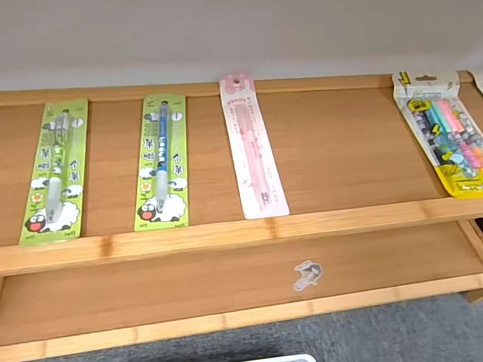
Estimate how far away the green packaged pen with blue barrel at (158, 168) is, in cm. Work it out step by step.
Edge pixels: (161, 94), (161, 229)
Actual size across the view ≈ 14.3 cm
Size in pixels = 229 - 94 = 135 px
Focal length ≈ 350 px
Distance from the camera = focal length · actual size / size in pixels = 350 · 14.3 / 135 = 37.1 cm
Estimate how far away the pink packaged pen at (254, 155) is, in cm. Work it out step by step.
Edge pixels: (232, 75), (268, 217)
Actual size across the view ≈ 16.5 cm
Size in pixels = √((268 - 232)² + (217 - 75)²) = 146 px
Distance from the camera = focal length · actual size / size in pixels = 350 · 16.5 / 146 = 39.6 cm
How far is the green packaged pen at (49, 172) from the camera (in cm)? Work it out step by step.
Edge pixels: (75, 99), (48, 243)
Actual size across the view ≈ 14.7 cm
Size in pixels = √((75 - 48)² + (243 - 99)²) = 147 px
Distance from the camera = focal length · actual size / size in pixels = 350 · 14.7 / 147 = 35.0 cm
